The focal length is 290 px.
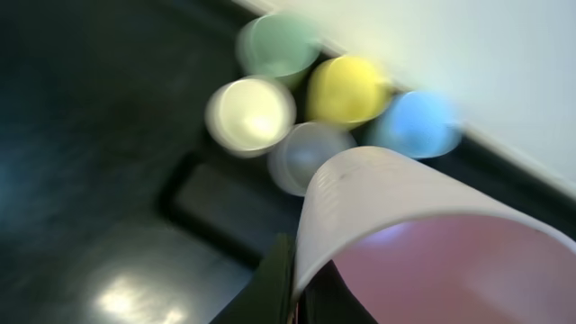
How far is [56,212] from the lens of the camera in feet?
1.069

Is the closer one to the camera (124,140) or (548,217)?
(124,140)

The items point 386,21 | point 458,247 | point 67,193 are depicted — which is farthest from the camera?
point 67,193

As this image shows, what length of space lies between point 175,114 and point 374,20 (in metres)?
0.255

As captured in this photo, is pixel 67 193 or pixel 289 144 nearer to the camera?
pixel 289 144

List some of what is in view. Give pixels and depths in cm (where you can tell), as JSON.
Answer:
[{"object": "stored yellow cup", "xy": [346, 88], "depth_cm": 31.5}, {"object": "green cup", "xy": [274, 44], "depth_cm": 32.0}, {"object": "cream cup", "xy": [250, 113], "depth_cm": 29.9}, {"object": "blue cup", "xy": [416, 121], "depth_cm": 31.9}, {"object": "pink cup", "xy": [432, 243]}, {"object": "clear cup", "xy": [306, 155]}]

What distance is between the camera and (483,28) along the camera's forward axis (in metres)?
0.245

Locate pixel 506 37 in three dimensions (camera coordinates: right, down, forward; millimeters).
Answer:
(188, -105, 242)

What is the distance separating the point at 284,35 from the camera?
0.320m

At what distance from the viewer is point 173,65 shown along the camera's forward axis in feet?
1.260

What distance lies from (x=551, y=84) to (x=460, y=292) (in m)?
0.250

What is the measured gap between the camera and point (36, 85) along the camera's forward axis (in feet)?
1.168

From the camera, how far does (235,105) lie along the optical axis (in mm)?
298

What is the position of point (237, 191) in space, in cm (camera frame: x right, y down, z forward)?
(-5.4, 3.5, 35.6)

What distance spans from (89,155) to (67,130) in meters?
0.042

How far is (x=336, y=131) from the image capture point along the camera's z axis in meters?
0.294

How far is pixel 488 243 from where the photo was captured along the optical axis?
0.108 m

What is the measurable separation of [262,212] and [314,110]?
137 millimetres
